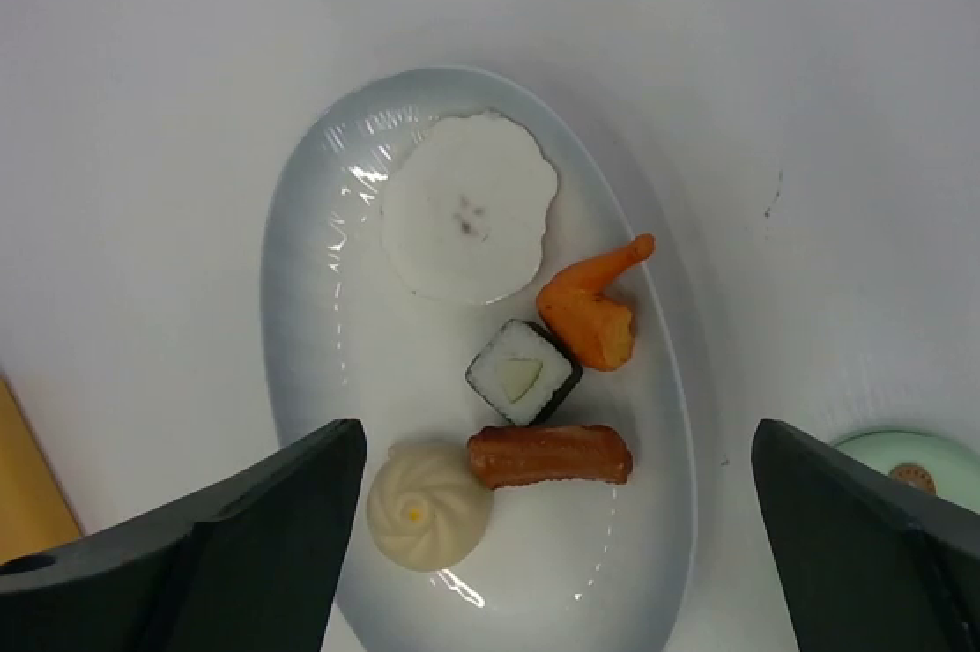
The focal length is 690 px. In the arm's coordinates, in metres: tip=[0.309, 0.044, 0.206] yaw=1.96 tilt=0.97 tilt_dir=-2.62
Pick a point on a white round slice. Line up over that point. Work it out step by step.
White round slice: at (473, 191)
Spot straight below the gripper: (636, 419)
Offset right in the picture ~ -0.075 m
Offset up in the picture ~ 0.111 m
Picture right, in the arm's axes = (cos(yaw), sin(yaw)) = (cos(1.96), sin(1.96)) = (-0.379, 0.925)
Picture up, in the arm's axes = (-sin(yaw), cos(yaw)) = (-0.925, -0.379)
Move = offset right * picture right + offset up * picture up = -0.075 * (-0.379, 0.925) + 0.111 * (-0.925, -0.379) = (-0.074, -0.111) m
Goal = tip + move = (0.309, 0.044) + (-0.074, -0.111) = (0.235, -0.067) m
Distance to move = sqrt((-0.074)**2 + (-0.111)**2) = 0.133 m
Lined up before the move (within 0.02 m)? 0.133 >= 0.02, so no
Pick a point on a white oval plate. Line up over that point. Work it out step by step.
White oval plate: at (527, 638)
Spot straight below the gripper: (636, 419)
Offset right in the picture ~ -0.054 m
Offset up in the picture ~ -0.106 m
Picture right, in the arm's axes = (cos(yaw), sin(yaw)) = (cos(1.96), sin(1.96)) = (-0.379, 0.925)
Picture up, in the arm's axes = (-sin(yaw), cos(yaw)) = (-0.925, -0.379)
Move = offset right * picture right + offset up * picture up = -0.054 * (-0.379, 0.925) + (-0.106) * (-0.925, -0.379) = (0.119, -0.010) m
Goal = tip + move = (0.309, 0.044) + (0.119, -0.010) = (0.428, 0.034) m
Distance to move = sqrt(0.119**2 + (-0.010)**2) = 0.119 m
Lined up before the move (within 0.02 m)? 0.119 >= 0.02, so no
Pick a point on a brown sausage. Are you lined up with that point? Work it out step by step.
Brown sausage: at (508, 455)
Spot straight below the gripper: (636, 419)
Offset right in the picture ~ -0.056 m
Offset up in the picture ~ -0.016 m
Picture right, in the arm's axes = (cos(yaw), sin(yaw)) = (cos(1.96), sin(1.96)) = (-0.379, 0.925)
Picture up, in the arm's axes = (-sin(yaw), cos(yaw)) = (-0.925, -0.379)
Move = offset right * picture right + offset up * picture up = -0.056 * (-0.379, 0.925) + (-0.016) * (-0.925, -0.379) = (0.036, -0.046) m
Goal = tip + move = (0.309, 0.044) + (0.036, -0.046) = (0.345, -0.002) m
Distance to move = sqrt(0.036**2 + (-0.046)**2) = 0.058 m
Lined up (within 0.02 m)? 0.058 >= 0.02, so no
